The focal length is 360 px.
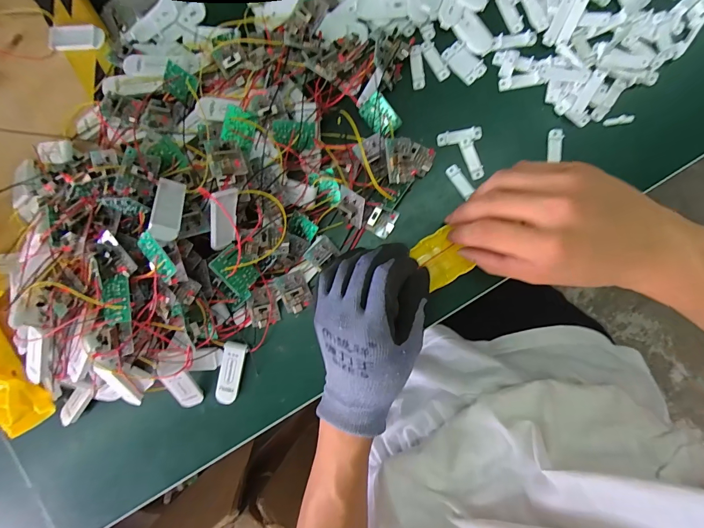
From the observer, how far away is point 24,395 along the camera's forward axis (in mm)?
329

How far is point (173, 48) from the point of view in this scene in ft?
1.092

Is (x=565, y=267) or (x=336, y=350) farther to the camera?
(x=336, y=350)

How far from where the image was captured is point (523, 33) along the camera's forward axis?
30.0 centimetres

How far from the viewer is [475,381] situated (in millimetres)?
380

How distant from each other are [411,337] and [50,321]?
11.65 inches

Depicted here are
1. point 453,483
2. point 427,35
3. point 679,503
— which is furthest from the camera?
point 453,483

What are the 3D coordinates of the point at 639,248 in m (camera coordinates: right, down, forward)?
(0.182, -0.010, 0.227)

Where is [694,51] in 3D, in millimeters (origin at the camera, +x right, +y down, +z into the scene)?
(361, -224, 378)

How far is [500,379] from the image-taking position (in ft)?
1.223

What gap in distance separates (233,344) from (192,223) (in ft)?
0.402

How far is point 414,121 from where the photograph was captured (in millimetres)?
317

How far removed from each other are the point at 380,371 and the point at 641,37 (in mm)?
339

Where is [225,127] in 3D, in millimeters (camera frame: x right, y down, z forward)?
(-104, -112, 294)

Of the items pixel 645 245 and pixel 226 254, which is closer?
pixel 645 245

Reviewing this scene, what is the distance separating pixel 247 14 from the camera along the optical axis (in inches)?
12.75

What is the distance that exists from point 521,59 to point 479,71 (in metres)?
0.033

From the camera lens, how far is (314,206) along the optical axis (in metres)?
0.323

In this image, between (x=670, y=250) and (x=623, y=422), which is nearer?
(x=670, y=250)

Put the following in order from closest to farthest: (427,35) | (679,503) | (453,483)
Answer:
(679,503) → (427,35) → (453,483)

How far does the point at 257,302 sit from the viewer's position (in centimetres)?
32.5

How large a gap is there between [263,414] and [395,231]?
0.701 feet

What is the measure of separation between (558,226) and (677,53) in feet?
0.697
